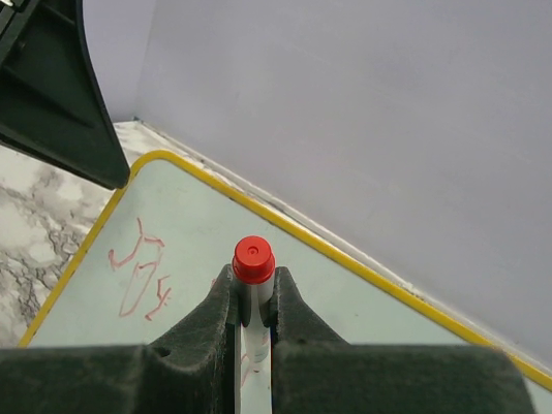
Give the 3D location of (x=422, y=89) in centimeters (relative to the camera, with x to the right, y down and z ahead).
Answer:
(20.5, -16.5, 57.0)

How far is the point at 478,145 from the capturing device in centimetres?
55.2

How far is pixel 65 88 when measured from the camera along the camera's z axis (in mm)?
203

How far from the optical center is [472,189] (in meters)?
0.566

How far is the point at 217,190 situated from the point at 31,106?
100mm

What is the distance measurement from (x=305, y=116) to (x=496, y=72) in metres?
0.275

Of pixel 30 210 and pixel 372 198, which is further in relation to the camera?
pixel 372 198

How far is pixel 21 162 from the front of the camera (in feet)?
1.728

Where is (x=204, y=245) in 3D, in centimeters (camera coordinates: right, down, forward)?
(-4.0, 2.2, 22.7)

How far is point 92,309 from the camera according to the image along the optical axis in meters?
0.231

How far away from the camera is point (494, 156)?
21.45 inches

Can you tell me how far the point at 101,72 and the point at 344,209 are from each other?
19.26 inches

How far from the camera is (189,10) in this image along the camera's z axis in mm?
717

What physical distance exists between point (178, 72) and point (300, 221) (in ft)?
1.180

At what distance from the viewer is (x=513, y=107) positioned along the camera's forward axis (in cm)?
52.3

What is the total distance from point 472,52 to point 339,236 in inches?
12.96

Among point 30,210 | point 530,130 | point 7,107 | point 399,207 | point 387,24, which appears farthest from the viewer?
point 399,207

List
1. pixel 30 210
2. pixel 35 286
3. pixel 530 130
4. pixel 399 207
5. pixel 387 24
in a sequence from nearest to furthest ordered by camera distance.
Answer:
pixel 35 286 → pixel 30 210 → pixel 530 130 → pixel 387 24 → pixel 399 207

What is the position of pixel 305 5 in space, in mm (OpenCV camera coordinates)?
(45, -304, 621)

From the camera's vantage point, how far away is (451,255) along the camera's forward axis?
1.970 ft

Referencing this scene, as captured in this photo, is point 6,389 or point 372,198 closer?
point 6,389

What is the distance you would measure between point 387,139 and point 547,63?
0.215 m

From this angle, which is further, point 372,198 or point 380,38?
point 372,198
